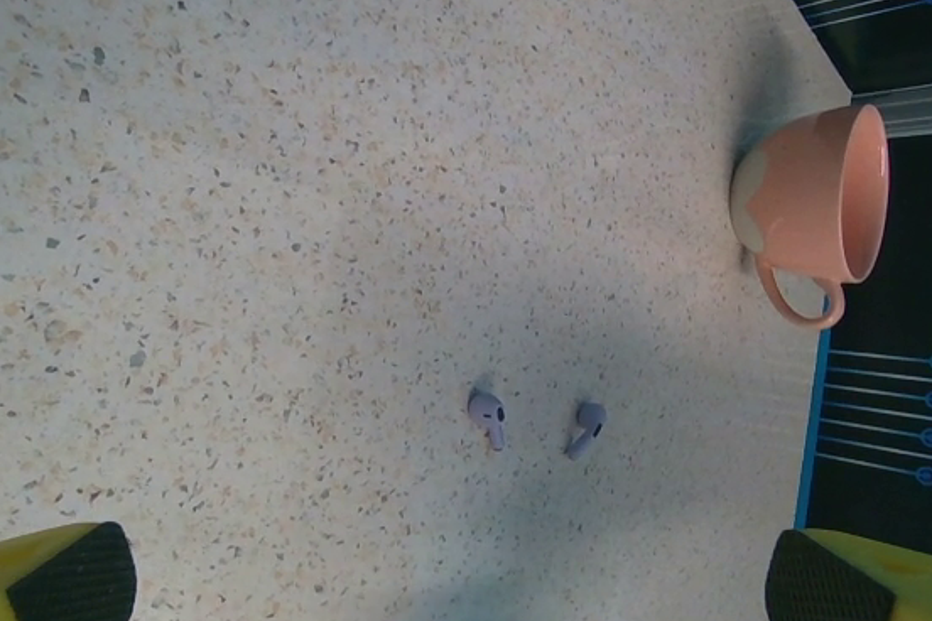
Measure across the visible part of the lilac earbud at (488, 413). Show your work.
Physical span ≈ 2.5 cm
Edges: (473, 392), (504, 436)
Apparent span = √((504 − 473)² + (436 − 392)²) = 54 px
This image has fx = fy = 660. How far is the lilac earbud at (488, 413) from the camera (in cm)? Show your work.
Distance from the camera = focal length × physical span ÷ apparent span = 660 × 2.5 ÷ 54 = 30.6 cm
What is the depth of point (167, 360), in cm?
19.6
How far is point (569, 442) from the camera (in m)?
0.349
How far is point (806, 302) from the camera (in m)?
0.607
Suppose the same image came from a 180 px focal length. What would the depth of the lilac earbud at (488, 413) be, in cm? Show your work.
Distance from the camera = focal length × physical span ÷ apparent span = 180 × 2.5 ÷ 54 = 8.3 cm
